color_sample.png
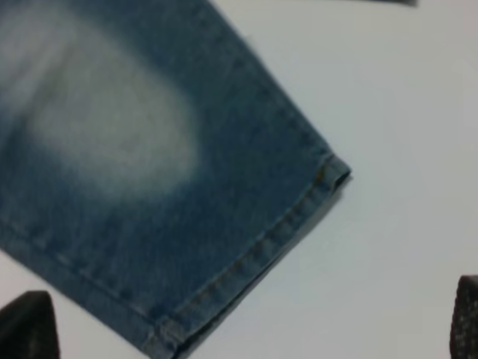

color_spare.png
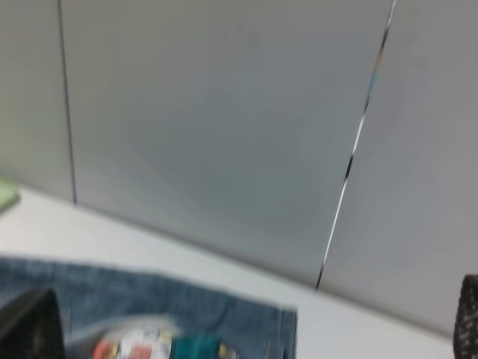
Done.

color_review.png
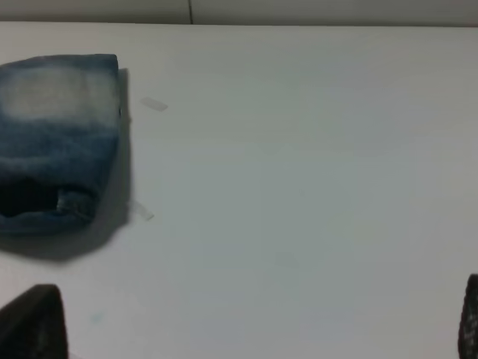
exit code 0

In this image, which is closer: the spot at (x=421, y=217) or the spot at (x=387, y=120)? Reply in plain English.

That would be the spot at (x=421, y=217).

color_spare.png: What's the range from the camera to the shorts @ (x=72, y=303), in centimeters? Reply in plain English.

Maybe 60.9cm.

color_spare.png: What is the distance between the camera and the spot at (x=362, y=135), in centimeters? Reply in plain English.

Approximately 57.9cm.

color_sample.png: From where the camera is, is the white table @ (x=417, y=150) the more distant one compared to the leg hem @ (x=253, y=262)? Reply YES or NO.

YES

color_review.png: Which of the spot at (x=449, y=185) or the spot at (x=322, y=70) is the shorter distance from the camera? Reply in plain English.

I'd say the spot at (x=449, y=185).

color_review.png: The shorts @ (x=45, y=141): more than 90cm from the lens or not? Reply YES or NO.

NO

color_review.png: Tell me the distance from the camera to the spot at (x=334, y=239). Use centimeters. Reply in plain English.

45.4cm, roughly.

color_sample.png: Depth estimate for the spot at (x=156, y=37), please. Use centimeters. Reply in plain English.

The depth is 39.3cm.

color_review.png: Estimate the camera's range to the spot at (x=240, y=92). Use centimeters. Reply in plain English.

It's roughly 58.8cm from the lens.

